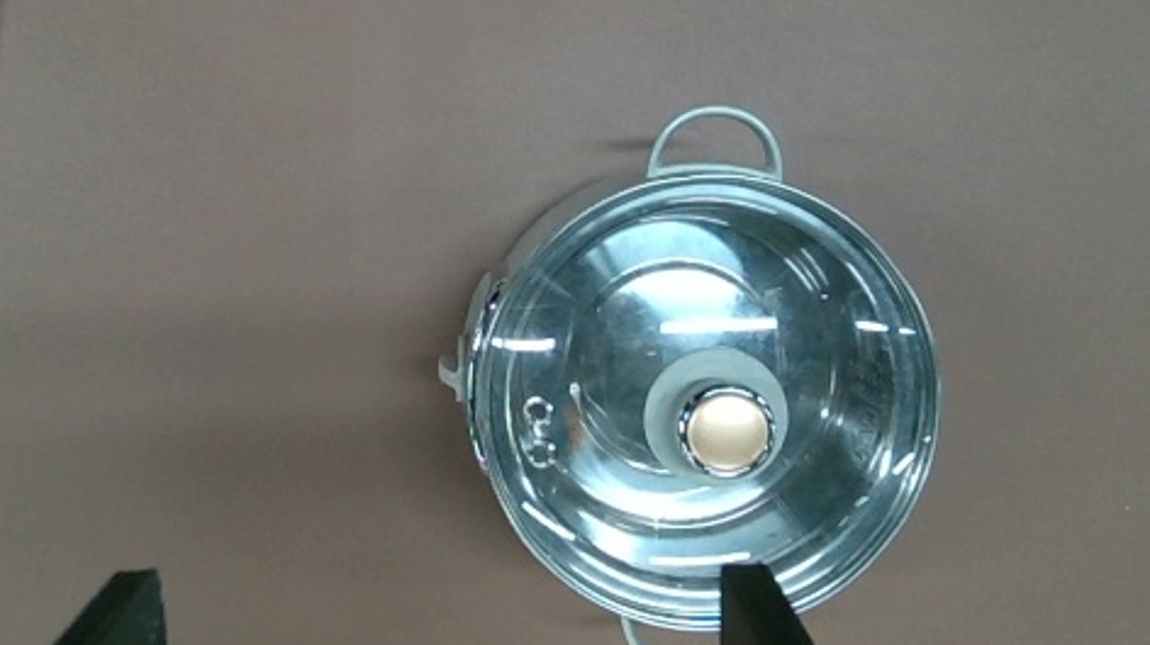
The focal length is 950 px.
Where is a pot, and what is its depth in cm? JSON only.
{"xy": [707, 419], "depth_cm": 44.2}
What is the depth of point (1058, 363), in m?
0.617
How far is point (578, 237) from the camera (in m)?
0.500
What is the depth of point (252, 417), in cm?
63.0
